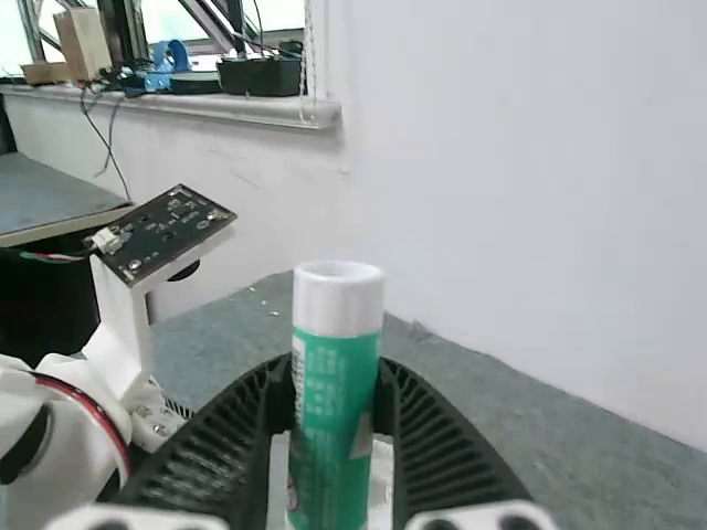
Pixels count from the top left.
camera-nearest of the point at [626, 478] and the point at [529, 322]: The point at [626, 478]
distance from the point at [516, 118] to the glue stick near [333, 387]: 44.5 cm
sensor-to-point at [253, 260] distance: 96.5 cm
